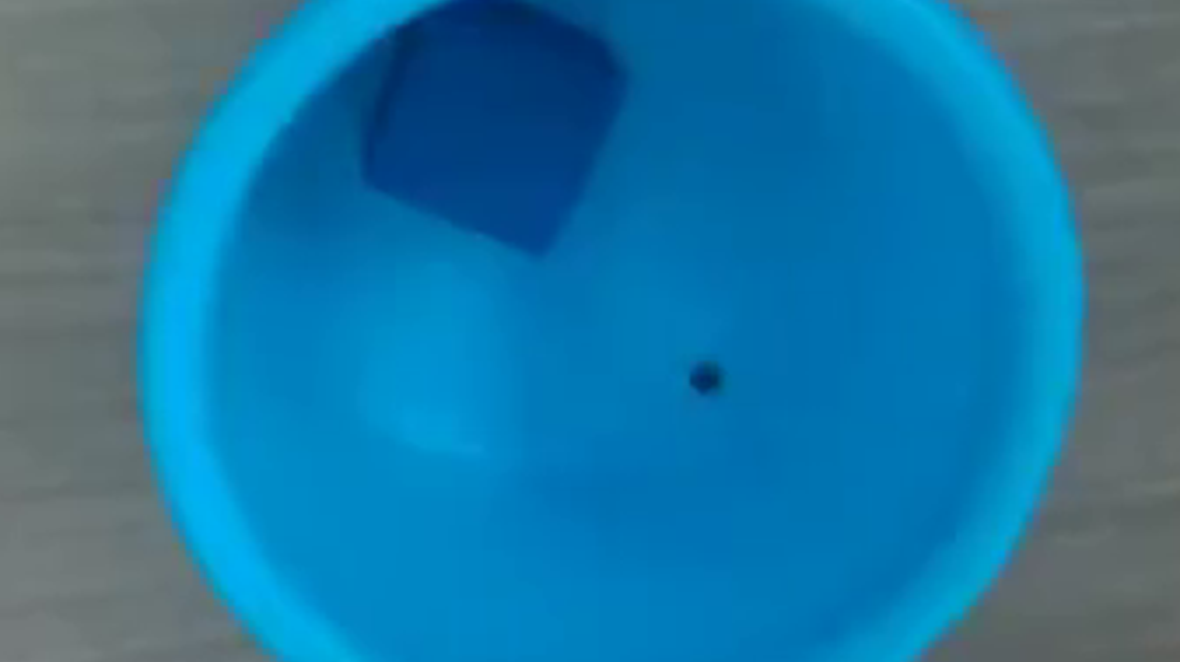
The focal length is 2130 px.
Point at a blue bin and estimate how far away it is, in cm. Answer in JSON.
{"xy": [614, 341], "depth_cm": 30.2}
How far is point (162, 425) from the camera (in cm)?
23.7
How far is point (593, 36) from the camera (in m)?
0.283
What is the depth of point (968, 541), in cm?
23.5
